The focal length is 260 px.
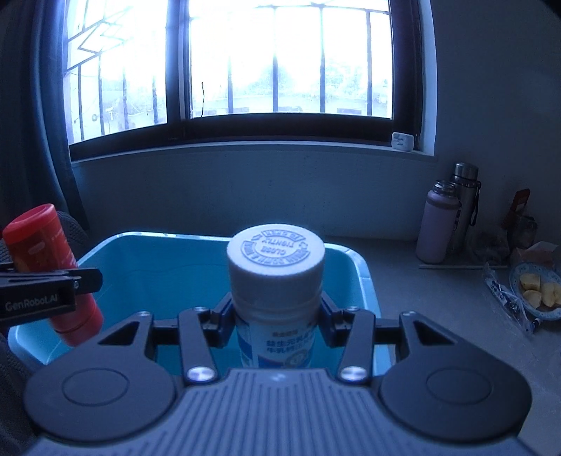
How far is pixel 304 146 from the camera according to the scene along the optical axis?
60.0cm

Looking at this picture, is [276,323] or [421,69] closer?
[276,323]

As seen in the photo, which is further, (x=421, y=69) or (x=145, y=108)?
(x=145, y=108)

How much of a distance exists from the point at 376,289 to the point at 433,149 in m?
0.38

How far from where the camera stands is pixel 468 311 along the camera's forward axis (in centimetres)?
38.4

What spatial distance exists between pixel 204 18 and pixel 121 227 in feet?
2.47

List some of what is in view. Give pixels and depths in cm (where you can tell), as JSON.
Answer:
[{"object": "grey counter", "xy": [421, 298], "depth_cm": 43.8}, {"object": "pink flask", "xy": [438, 228], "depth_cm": 50.7}, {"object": "red bottle", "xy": [46, 246]}, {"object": "white pill bottle", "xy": [275, 277], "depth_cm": 8.9}, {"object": "steel flask", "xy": [466, 203], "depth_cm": 50.9}]

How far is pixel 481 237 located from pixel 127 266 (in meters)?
0.78

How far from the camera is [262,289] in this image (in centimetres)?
9.2

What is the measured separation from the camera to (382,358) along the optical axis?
0.440ft

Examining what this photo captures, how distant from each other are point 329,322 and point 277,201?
1.904ft

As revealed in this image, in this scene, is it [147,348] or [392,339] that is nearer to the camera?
[147,348]

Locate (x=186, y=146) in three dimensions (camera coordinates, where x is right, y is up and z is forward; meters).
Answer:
(-0.248, 0.233, 0.638)

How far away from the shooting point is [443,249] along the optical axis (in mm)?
525

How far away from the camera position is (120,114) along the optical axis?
0.77 meters

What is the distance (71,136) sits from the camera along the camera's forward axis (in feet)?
2.59

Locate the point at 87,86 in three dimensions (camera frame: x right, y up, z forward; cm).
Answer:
(-78.7, 60.8, 72.1)

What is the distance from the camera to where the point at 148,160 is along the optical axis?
2.183 feet
